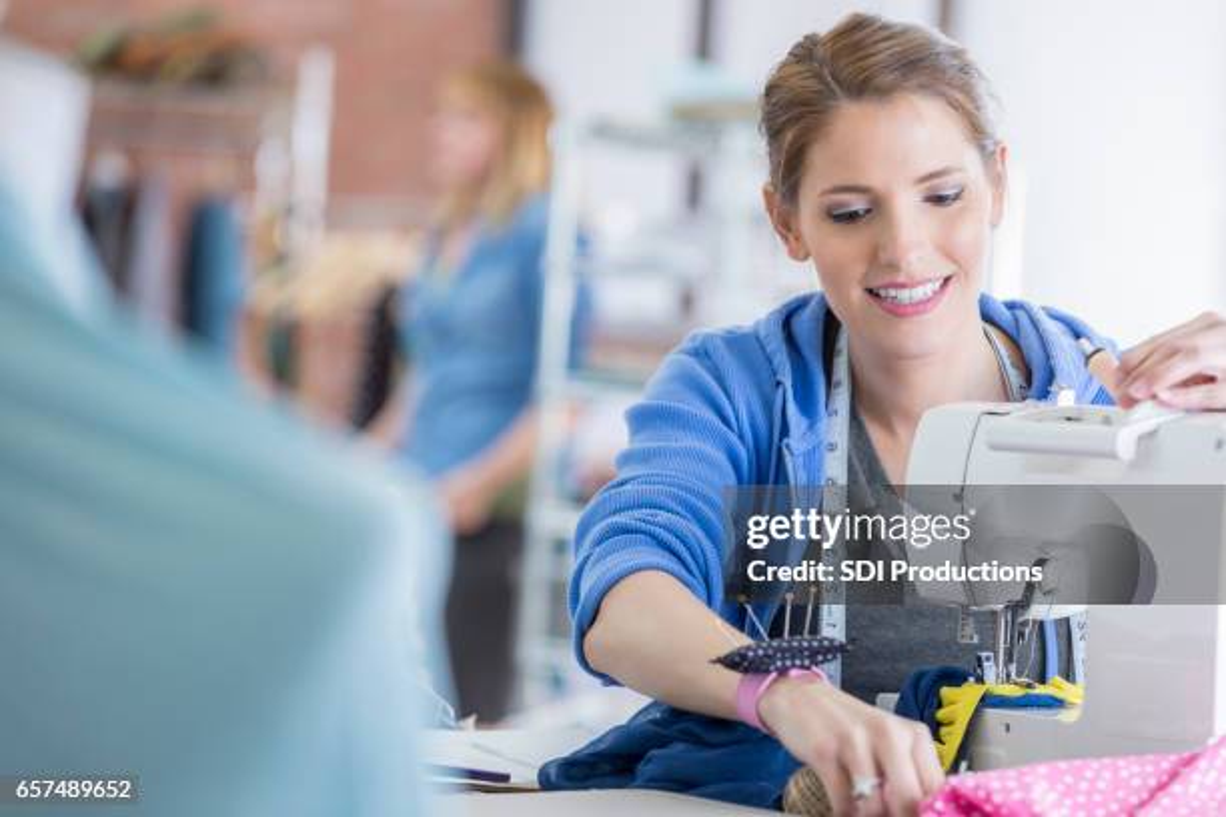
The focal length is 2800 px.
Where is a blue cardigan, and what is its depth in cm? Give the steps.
Position in the image: (750, 443)
Opposite edges: (577, 531), (1058, 311)
Size in pixels = sqrt((1058 - 577)**2 + (531 - 311)**2) = 529 px
Actual size ~ 50.7 cm
Distance = focal length * actual size / size in pixels = 2800 * 50.7 / 529 = 268.4 cm
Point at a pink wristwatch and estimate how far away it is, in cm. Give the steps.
Position in the image: (762, 685)
Opposite edges: (738, 707), (816, 667)
Size in pixels = sqrt((816 - 738)**2 + (707 - 667)**2) = 88 px
Actual size ~ 7.3 cm
Distance = focal length * actual size / size in pixels = 2800 * 7.3 / 88 = 232.3 cm
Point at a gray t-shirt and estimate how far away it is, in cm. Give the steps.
Position in the image: (890, 605)
Opposite edges: (852, 413), (900, 687)
Size in pixels = sqrt((900 - 852)**2 + (687 - 413)**2) = 278 px
Actual size ~ 26.1 cm
Distance = focal length * actual size / size in pixels = 2800 * 26.1 / 278 = 262.9 cm
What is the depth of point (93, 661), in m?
1.482
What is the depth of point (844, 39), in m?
2.642
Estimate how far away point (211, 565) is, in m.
1.470
